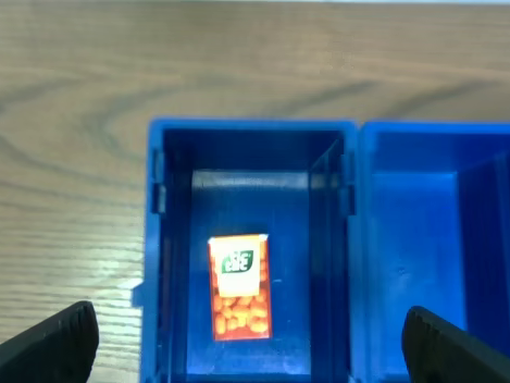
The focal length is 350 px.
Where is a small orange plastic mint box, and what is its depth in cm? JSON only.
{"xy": [239, 260], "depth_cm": 21.5}
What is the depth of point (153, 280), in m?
0.154
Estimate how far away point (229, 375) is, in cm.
22.3
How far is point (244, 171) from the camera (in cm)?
24.0
